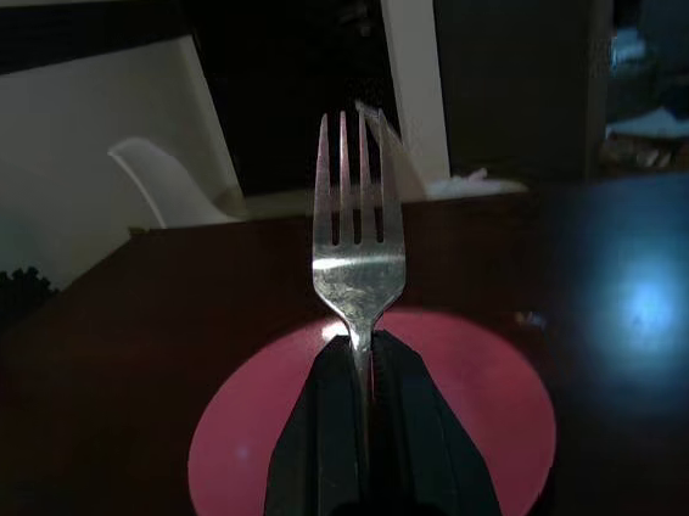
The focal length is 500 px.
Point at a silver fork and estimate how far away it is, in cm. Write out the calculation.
Pixel: (358, 276)
Edge pixels: (313, 281), (404, 281)
Apparent size = 404 - 313 = 91 px
True size ≈ 2.2 cm
Distance from the camera = focal length * true size / apparent size = 500 * 2.2 / 91 = 12.1 cm
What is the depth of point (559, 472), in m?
0.236
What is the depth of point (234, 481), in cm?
27.5
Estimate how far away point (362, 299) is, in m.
0.114
